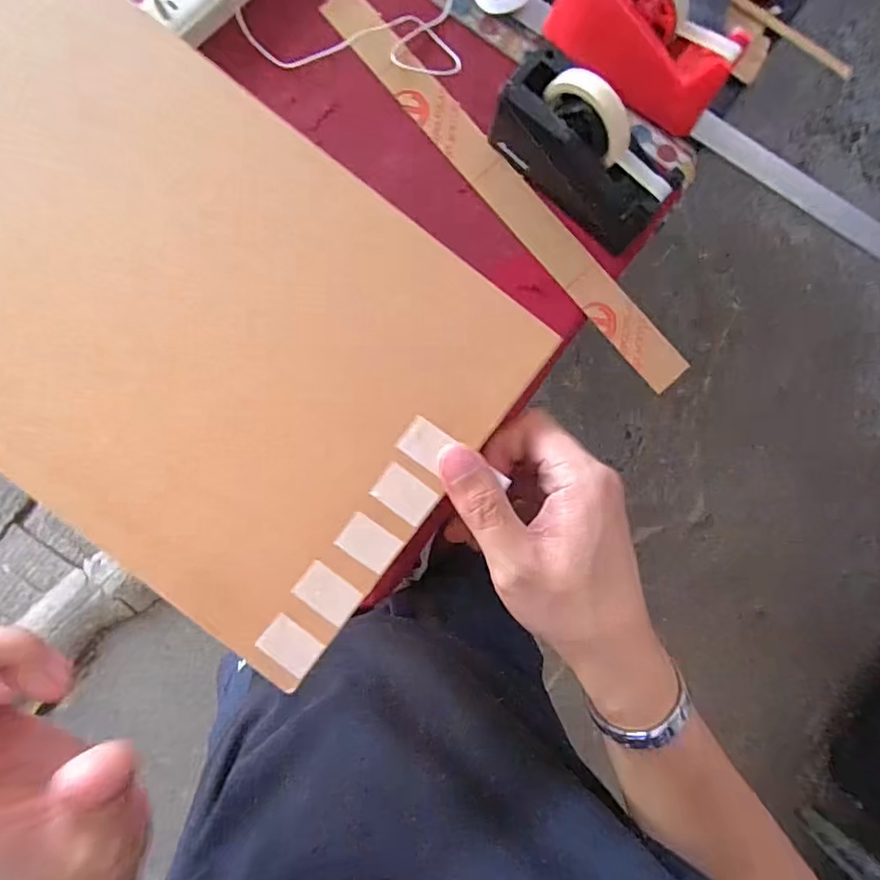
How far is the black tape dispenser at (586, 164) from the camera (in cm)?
56.9
